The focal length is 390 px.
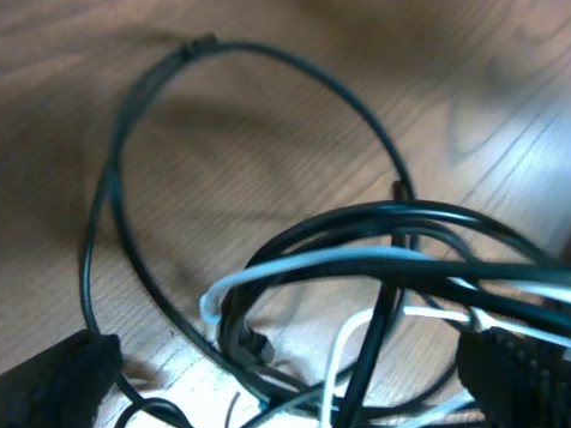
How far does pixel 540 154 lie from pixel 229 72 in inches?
12.26

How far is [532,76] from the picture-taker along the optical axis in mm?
383

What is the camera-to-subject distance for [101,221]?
20.9 centimetres

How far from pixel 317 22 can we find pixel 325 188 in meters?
0.124

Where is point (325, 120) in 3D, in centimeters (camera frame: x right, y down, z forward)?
(2.8, -6.6, 27.5)

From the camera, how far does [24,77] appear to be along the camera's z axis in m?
0.203

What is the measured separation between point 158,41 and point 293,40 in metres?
0.092

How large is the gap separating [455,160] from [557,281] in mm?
243

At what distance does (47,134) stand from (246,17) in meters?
0.145

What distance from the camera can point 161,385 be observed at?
0.688ft

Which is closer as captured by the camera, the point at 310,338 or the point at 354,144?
the point at 310,338

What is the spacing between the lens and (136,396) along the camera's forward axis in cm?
20.4

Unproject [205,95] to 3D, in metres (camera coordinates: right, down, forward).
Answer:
(-0.049, -0.073, 0.242)

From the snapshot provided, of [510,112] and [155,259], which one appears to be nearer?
[155,259]

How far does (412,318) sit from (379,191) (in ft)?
0.317

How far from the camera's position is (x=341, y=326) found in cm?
25.9

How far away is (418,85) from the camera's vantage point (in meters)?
0.317

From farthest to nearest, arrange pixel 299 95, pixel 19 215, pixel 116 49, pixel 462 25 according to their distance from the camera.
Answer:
1. pixel 462 25
2. pixel 299 95
3. pixel 116 49
4. pixel 19 215

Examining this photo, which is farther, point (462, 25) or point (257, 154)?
point (462, 25)

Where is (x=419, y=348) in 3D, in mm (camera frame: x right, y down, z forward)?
(98, 99, 283)

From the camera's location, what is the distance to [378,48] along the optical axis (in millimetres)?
305

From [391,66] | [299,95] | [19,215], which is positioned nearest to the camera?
[19,215]

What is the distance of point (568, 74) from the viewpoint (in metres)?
0.412
